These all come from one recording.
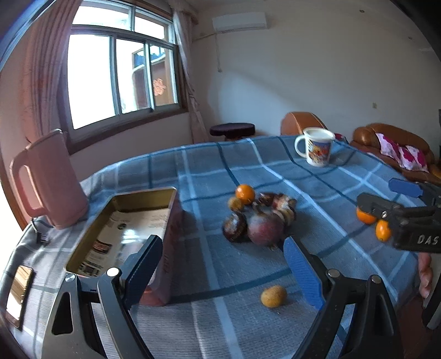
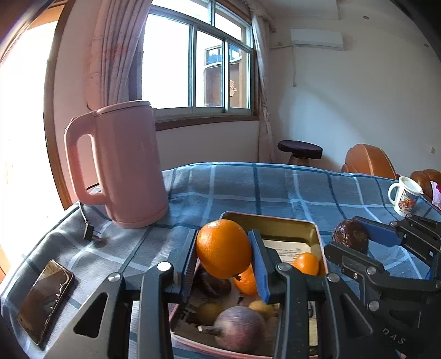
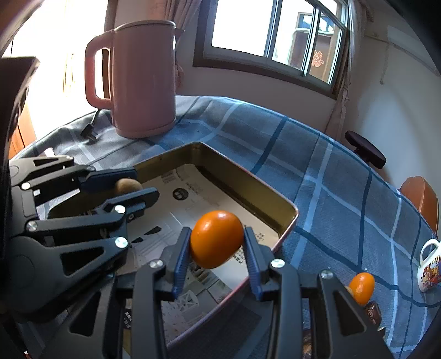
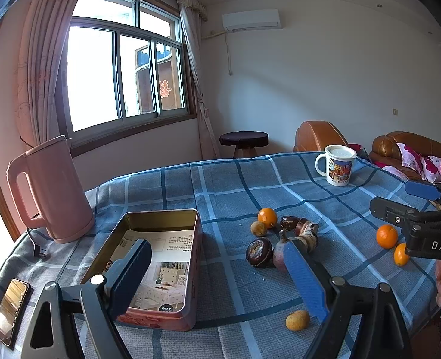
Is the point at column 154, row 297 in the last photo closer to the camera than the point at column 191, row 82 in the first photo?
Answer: yes
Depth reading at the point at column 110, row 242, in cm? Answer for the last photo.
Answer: approx. 25.3 cm
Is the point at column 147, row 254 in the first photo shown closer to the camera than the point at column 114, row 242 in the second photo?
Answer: yes
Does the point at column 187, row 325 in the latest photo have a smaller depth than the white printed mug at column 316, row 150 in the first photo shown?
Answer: yes
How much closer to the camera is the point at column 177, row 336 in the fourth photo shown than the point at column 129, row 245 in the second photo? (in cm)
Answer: 10.0 cm
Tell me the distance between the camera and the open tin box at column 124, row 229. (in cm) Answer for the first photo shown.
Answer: approx. 27.3 cm
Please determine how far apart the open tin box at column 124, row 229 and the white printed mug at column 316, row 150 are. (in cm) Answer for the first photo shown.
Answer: approx. 51.3 cm
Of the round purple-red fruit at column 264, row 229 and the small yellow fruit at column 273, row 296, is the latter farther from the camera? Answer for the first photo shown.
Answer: no
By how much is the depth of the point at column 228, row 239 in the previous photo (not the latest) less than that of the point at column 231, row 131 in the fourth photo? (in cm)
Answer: 262.0 cm
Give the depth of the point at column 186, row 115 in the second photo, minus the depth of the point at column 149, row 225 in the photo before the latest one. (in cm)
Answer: 113.5 cm
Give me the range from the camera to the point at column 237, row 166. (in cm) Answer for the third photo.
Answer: approx. 17.8 cm
